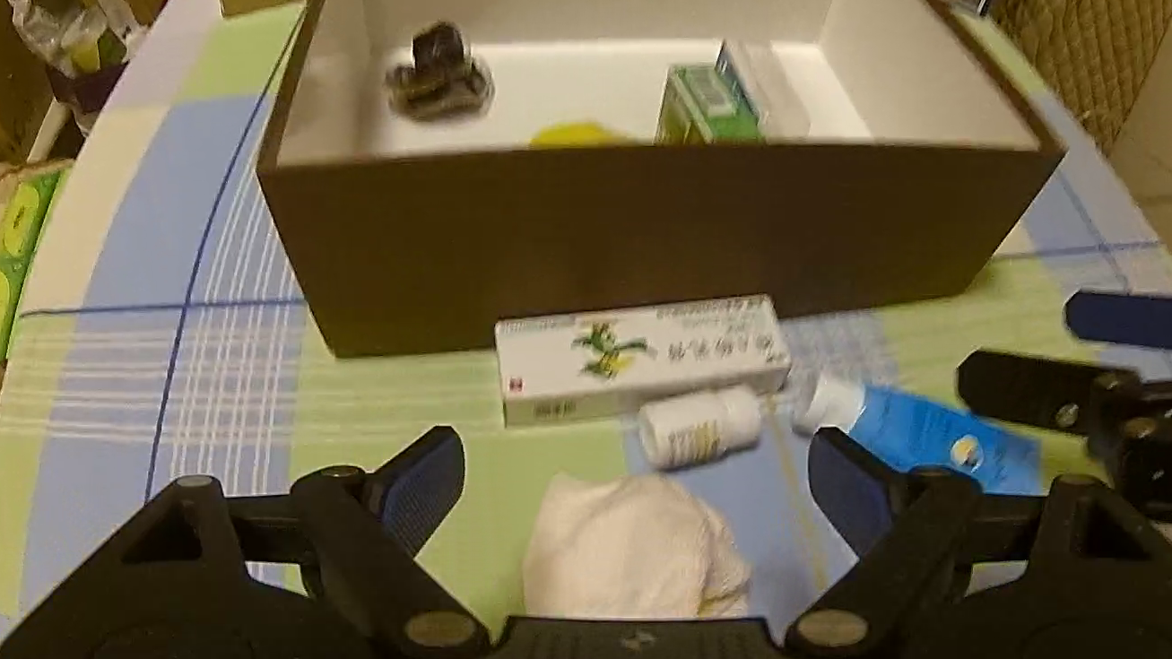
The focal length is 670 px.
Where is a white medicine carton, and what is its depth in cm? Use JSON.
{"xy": [603, 363], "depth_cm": 27.9}
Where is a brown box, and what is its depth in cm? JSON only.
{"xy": [419, 234], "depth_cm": 23.3}
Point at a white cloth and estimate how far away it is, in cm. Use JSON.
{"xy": [628, 550], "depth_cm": 21.0}
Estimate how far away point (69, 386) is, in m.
0.248
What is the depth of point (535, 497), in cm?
26.4
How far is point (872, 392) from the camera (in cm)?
28.3
